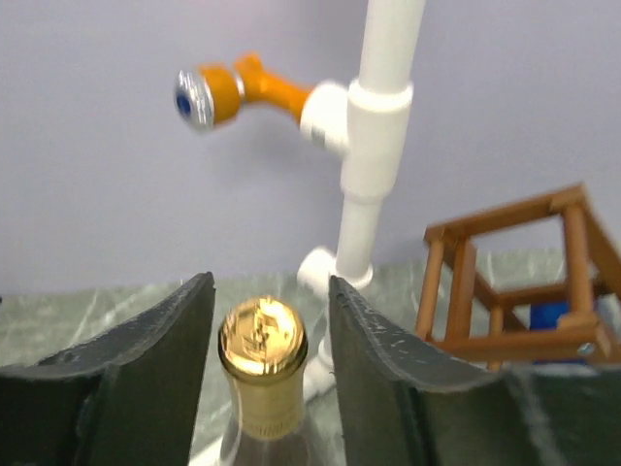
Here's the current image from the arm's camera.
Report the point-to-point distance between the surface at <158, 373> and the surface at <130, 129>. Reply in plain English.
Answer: Looks like 12.8 inches.
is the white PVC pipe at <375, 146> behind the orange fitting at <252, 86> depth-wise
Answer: No.
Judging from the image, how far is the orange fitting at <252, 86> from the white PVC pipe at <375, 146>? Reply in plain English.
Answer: Roughly 3.8 inches in a straight line.
